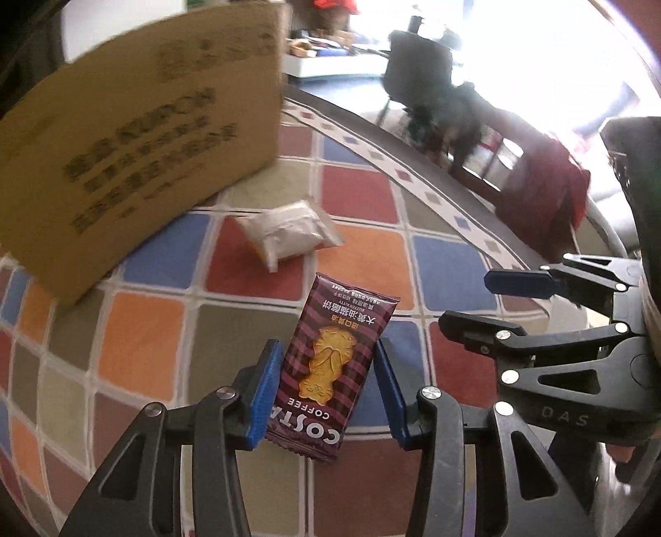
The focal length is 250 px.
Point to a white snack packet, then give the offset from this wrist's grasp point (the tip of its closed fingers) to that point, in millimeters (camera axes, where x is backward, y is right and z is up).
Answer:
[289,236], offset (-22, -23, 62)

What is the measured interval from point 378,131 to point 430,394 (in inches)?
11.80

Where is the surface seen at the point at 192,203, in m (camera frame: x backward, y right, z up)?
(-0.174, -0.107, 0.062)

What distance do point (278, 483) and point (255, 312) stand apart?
0.348 ft

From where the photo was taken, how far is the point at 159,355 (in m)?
0.130

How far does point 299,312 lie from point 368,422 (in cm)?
8.0

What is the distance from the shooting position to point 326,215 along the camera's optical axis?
176 millimetres

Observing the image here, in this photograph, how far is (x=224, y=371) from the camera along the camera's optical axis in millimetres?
133

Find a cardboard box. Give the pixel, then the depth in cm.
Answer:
(136, 145), 10.2 cm

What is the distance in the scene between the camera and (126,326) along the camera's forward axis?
0.436 feet

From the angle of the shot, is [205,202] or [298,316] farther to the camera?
[205,202]

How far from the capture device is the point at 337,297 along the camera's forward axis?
127 millimetres

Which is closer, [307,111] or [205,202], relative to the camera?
[205,202]

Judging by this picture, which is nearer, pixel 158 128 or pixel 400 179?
pixel 158 128

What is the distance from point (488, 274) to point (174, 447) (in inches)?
7.93

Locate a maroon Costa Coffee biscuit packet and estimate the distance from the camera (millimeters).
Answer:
[331, 364], 114 millimeters

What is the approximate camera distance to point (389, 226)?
0.201 meters

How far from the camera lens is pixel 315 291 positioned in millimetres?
129

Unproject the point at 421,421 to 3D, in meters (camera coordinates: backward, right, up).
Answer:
(-0.067, 0.030, -0.044)

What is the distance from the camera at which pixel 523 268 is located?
0.199 meters
